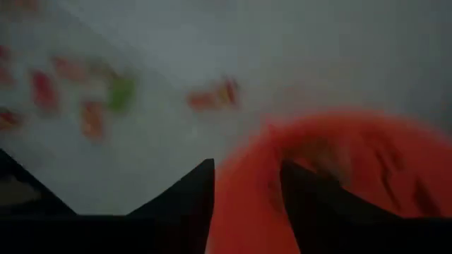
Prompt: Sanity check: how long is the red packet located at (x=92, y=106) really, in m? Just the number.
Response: 0.046

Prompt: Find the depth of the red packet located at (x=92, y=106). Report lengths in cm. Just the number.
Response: 26.9

